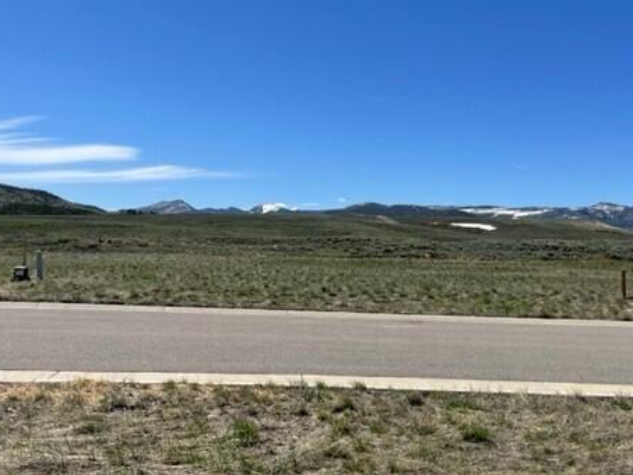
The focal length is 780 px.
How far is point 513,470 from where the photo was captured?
19.9ft

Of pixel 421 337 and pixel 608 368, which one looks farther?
pixel 421 337

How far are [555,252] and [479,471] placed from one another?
214ft

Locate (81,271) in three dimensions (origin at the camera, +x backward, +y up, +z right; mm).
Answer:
(-27921, -1253, -8523)

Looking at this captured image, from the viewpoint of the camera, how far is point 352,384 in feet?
30.3

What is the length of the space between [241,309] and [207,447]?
11.2 meters

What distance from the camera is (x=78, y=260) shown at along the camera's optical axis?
3759 centimetres

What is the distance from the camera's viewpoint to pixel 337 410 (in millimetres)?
8031

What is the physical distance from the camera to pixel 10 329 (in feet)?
43.7

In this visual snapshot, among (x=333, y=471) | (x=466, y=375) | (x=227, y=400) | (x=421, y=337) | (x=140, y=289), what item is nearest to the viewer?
(x=333, y=471)

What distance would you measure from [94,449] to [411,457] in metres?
2.56

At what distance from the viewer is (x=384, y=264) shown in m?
43.2

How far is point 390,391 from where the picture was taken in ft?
29.3

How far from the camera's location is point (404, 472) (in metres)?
5.93

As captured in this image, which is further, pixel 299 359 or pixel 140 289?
pixel 140 289

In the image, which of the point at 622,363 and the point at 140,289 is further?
the point at 140,289

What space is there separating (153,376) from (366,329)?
5.99m

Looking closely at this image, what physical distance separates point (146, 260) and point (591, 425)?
34.2 meters

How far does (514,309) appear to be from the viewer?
60.5 feet

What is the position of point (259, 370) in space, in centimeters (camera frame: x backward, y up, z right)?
(-1024, -175, -75)

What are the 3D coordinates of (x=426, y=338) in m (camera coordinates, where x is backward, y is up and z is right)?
(-13.59, -1.74, 1.89)

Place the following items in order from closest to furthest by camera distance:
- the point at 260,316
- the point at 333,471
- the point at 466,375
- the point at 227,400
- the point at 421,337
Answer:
the point at 333,471
the point at 227,400
the point at 466,375
the point at 421,337
the point at 260,316

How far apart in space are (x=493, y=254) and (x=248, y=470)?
5764 cm
